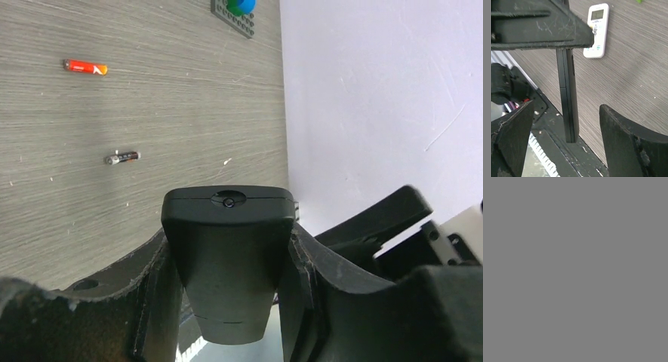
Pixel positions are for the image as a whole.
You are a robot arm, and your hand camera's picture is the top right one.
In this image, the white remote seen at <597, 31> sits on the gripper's right.
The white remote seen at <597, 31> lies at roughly 0.37 meters from the camera.
